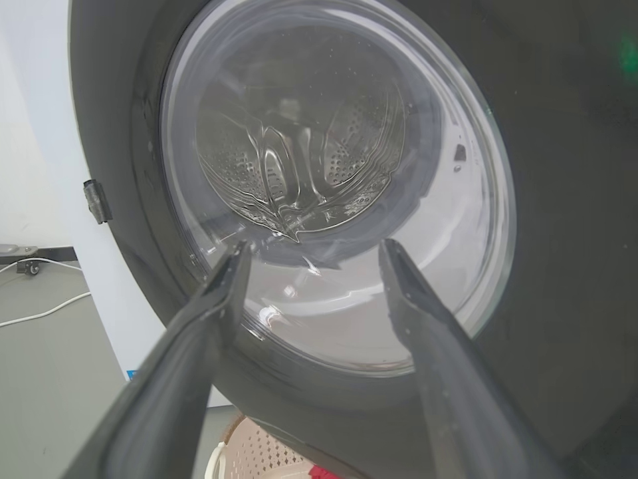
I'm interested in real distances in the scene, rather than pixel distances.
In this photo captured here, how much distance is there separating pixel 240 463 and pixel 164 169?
0.408 metres

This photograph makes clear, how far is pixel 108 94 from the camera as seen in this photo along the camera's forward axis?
0.304 meters

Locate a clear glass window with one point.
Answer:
[330, 200]

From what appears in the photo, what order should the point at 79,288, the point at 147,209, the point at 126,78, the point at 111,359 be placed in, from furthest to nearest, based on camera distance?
the point at 79,288, the point at 111,359, the point at 147,209, the point at 126,78

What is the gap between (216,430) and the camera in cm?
59.2

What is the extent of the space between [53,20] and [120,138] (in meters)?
0.118

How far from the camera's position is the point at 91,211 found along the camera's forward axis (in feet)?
1.180

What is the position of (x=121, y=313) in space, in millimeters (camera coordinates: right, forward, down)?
(-282, 466, 106)

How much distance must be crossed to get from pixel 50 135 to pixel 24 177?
2.620ft

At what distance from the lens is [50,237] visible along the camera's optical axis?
1008 mm

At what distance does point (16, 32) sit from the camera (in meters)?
0.284

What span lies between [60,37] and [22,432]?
682 millimetres

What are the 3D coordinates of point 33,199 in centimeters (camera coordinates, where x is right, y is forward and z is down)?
(-84.1, 93.8, -11.6)

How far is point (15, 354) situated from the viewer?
0.733m

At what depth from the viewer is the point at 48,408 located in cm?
62.3

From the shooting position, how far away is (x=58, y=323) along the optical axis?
820mm

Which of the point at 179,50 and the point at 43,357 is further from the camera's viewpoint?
the point at 43,357

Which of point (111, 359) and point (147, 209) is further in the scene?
point (111, 359)
